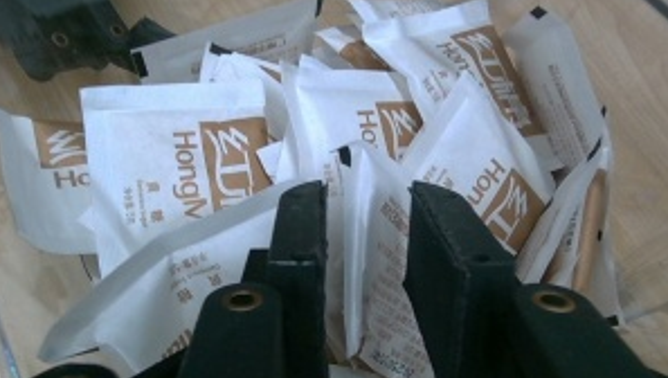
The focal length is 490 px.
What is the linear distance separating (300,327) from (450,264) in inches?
0.98

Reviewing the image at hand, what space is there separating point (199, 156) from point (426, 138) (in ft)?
0.204

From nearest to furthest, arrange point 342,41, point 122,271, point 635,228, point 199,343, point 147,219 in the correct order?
1. point 199,343
2. point 122,271
3. point 147,219
4. point 342,41
5. point 635,228

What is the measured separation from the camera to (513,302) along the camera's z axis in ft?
0.227

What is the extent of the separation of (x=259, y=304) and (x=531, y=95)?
0.417 feet

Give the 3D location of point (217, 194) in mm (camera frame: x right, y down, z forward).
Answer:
(-31, 1, 128)

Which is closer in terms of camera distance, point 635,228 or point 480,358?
point 480,358

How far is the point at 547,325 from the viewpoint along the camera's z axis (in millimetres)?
63

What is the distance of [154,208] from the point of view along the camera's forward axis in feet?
0.406

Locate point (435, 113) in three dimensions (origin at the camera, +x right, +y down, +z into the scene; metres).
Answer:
(0.028, -0.021, 0.139)

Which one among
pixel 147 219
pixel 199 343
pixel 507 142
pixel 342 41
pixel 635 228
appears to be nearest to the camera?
pixel 199 343

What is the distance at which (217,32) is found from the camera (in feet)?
0.523

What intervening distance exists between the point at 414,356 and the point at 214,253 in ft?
0.181

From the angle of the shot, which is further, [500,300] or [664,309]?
[664,309]

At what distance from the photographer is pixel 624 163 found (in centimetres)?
21.1

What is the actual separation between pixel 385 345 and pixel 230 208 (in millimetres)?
50

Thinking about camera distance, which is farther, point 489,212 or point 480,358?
point 489,212

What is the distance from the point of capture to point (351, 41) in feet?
0.553

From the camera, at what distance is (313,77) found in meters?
0.142

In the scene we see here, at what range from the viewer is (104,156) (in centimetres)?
12.7

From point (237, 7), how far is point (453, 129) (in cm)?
15.0

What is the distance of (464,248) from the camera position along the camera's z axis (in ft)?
0.249

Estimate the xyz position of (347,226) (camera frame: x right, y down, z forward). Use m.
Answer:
(0.002, 0.007, 0.093)
